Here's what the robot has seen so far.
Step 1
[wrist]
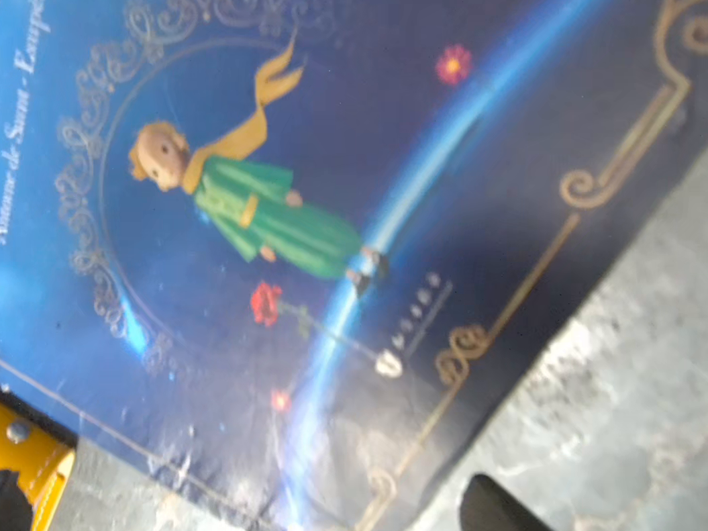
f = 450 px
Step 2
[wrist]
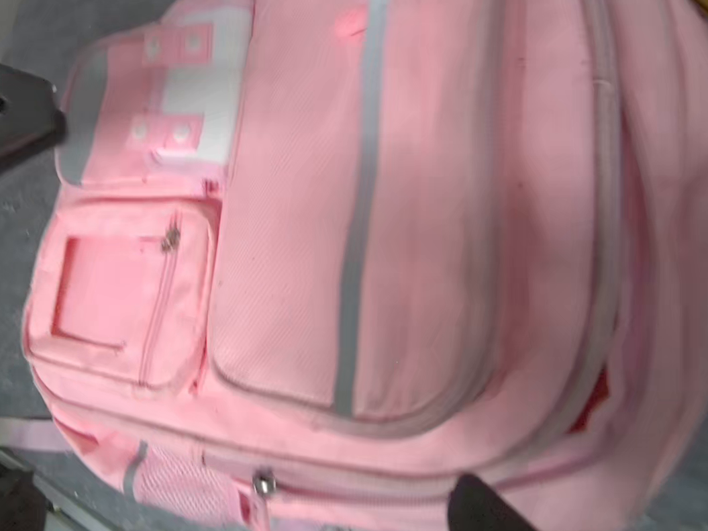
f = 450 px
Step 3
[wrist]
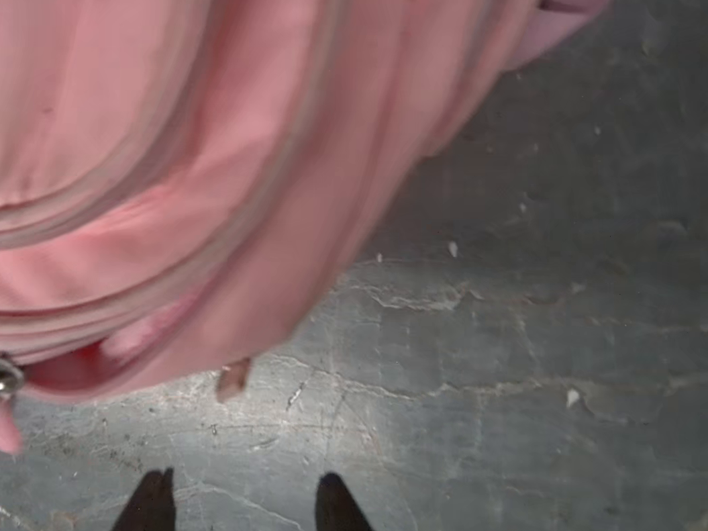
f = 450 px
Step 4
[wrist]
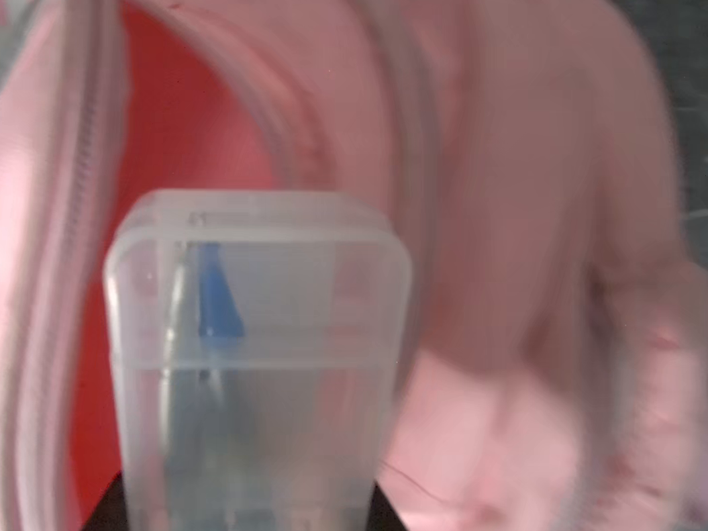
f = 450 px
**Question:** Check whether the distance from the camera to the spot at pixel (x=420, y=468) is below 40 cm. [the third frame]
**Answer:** Yes.

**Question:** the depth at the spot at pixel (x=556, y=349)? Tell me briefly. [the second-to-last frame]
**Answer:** The depth of the spot at pixel (x=556, y=349) is 23.0 cm.

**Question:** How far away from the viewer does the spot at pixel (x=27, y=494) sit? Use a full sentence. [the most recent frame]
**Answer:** The range from the camera to the spot at pixel (x=27, y=494) is 9.4 cm.

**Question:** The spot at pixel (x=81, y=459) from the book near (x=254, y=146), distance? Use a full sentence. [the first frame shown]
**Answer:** The estimated distance from the book near (x=254, y=146) to the spot at pixel (x=81, y=459) is 11.4 cm.

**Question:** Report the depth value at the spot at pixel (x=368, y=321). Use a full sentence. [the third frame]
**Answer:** The camera is separated from the spot at pixel (x=368, y=321) by 22.1 cm.

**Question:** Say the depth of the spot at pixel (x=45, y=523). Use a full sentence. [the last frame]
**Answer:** The depth at the spot at pixel (x=45, y=523) is 9.8 cm.

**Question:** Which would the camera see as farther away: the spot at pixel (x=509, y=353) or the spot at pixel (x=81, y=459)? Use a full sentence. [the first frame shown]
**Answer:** Given the spot at pixel (x=509, y=353) and the spot at pixel (x=81, y=459), the farther one from the lens is the spot at pixel (x=81, y=459).

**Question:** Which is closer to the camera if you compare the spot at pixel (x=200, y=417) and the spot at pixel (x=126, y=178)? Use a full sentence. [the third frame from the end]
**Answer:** Between the spot at pixel (x=200, y=417) and the spot at pixel (x=126, y=178), the one more in the foreground is the spot at pixel (x=200, y=417).

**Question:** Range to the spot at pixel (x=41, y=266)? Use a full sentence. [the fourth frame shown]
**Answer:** The depth at the spot at pixel (x=41, y=266) is 7.9 cm.

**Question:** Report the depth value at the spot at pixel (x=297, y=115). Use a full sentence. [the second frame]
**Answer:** The range from the camera to the spot at pixel (x=297, y=115) is 23.3 cm.

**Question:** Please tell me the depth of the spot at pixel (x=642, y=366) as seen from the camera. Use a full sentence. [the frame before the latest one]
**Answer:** The estimated depth of the spot at pixel (x=642, y=366) from the camera is 23.4 cm.

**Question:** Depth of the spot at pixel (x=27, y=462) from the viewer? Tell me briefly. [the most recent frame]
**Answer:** The spot at pixel (x=27, y=462) sits 9.1 cm from the camera.

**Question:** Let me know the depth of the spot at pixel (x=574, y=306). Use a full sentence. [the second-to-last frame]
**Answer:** The spot at pixel (x=574, y=306) is at a depth of 22.8 cm.

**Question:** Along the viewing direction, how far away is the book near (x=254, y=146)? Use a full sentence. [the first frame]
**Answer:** Seen from the camera, the book near (x=254, y=146) lies at a depth of 9.2 cm.

